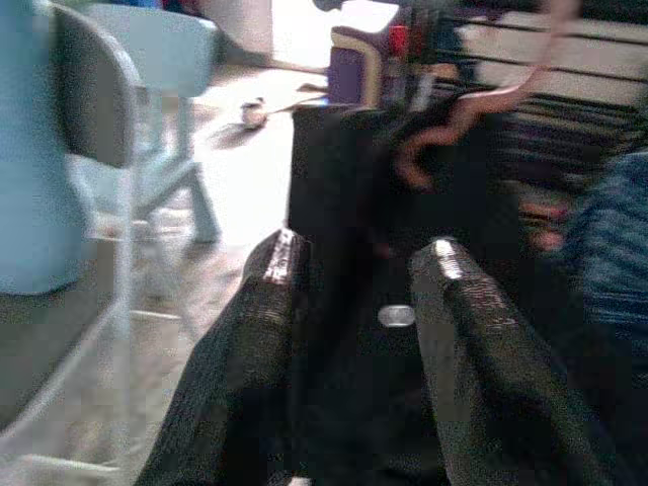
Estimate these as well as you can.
Which has more distance from the camera: the spot at column 154, row 368 or the spot at column 185, row 122?
=> The spot at column 185, row 122.
What's the depth of the spot at column 101, row 304 in this frame? Round it.
=> 57 cm.
How far is the spot at column 69, row 439 from me, looking through this camera? Round it.
=> 81 cm.
How far back from the lens is the spot at column 160, row 263? Round it.
=> 67 cm.
